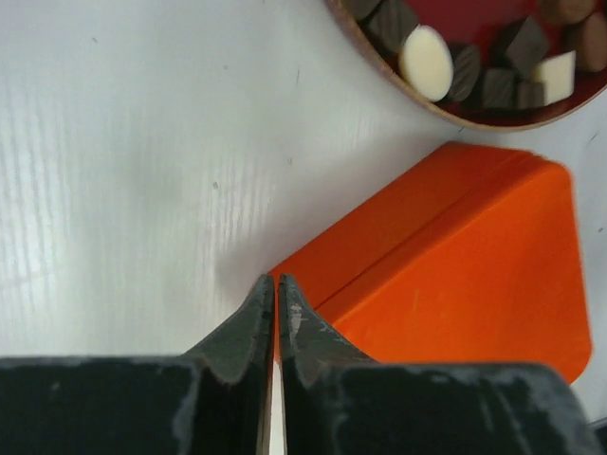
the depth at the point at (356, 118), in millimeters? 235
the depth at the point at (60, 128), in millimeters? 173
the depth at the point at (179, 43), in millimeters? 184
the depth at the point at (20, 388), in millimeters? 31
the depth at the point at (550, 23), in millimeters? 267
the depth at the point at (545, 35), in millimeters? 252
